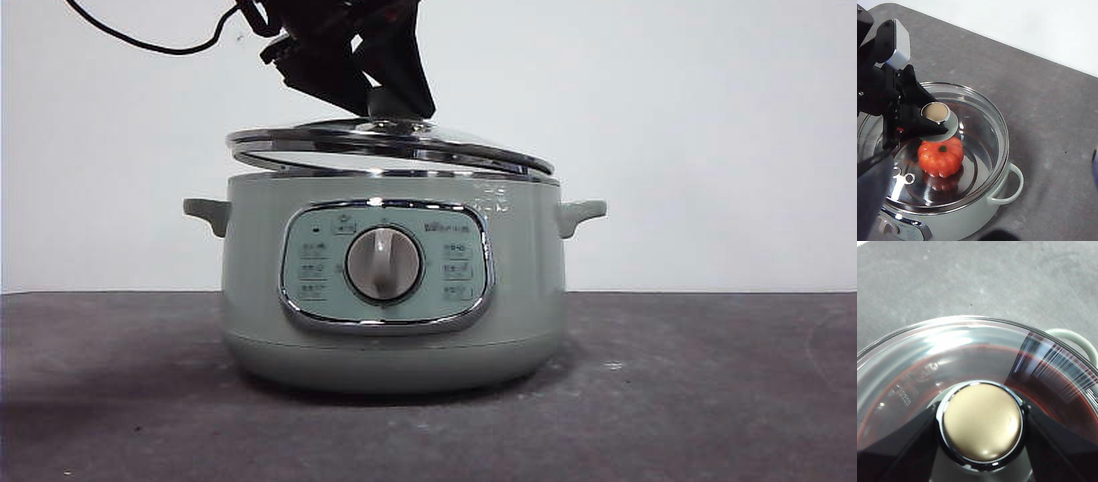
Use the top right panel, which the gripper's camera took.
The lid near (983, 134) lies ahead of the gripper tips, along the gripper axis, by 37 centimetres.
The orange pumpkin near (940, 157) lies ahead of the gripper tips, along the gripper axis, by 30 centimetres.
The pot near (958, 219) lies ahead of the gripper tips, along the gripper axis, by 21 centimetres.
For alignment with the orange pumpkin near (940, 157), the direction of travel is left.
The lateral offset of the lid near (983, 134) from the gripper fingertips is 2 centimetres to the left.
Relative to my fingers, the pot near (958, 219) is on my left.
